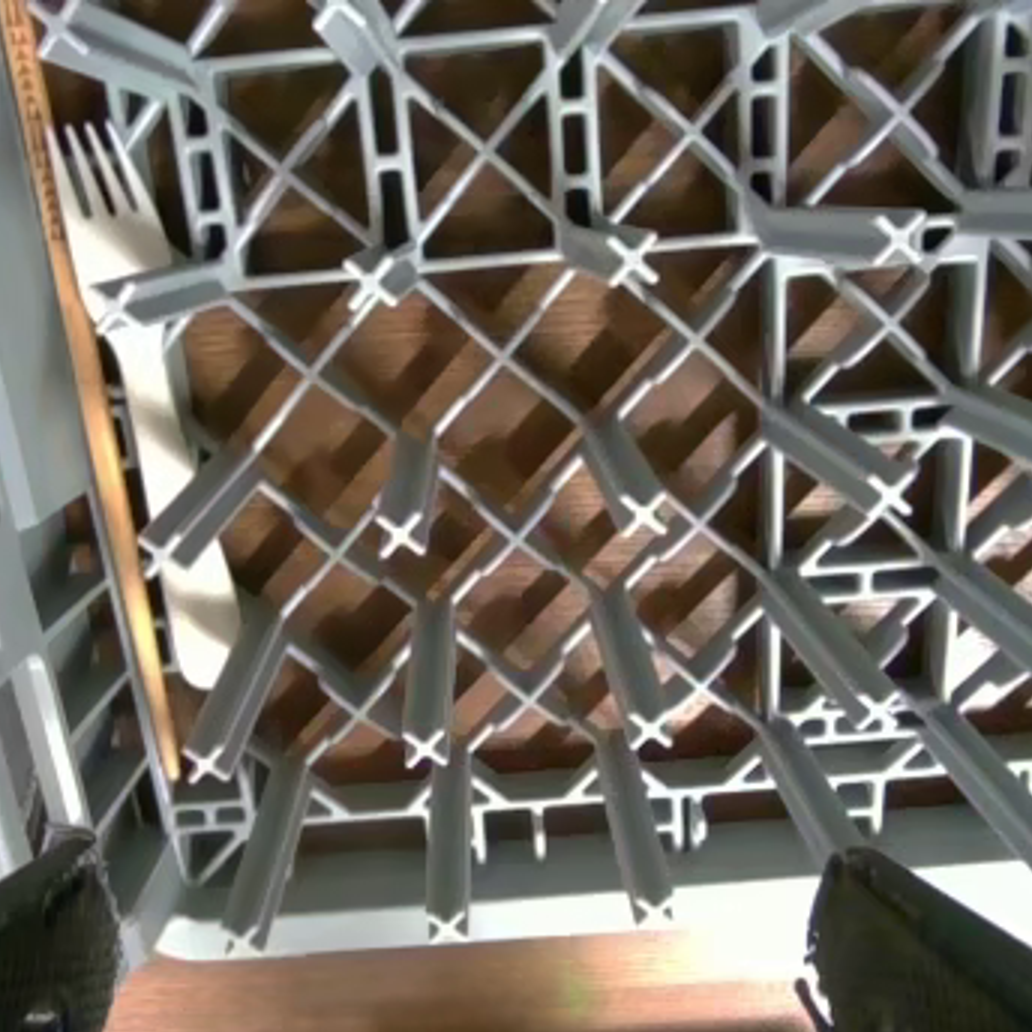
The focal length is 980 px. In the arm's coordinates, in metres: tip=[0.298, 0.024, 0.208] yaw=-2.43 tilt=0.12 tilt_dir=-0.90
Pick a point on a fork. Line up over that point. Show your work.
Fork: pixel (118, 241)
Spot straight below the gripper: (466, 436)
Gap right in the image ~ -0.090 m
Gap up in the image ~ 0.058 m
Image right, in the arm's axes = (cos(yaw), sin(yaw)) = (cos(-2.43), sin(-2.43)) = (-0.757, -0.653)
Image up, in the arm's axes = (-sin(yaw), cos(yaw)) = (0.653, -0.757)
Move = gap right * image right + gap up * image up = -0.090 * (-0.757, -0.653) + 0.058 * (0.653, -0.757) = (0.106, 0.015) m
Target = tip + move = (0.298, 0.024) + (0.106, 0.015) = (0.404, 0.039) m
Distance to move = sqrt(0.106**2 + 0.015**2) = 0.107 m
Lined up before moving (within 0.02 m)? 0.107 >= 0.02, so no
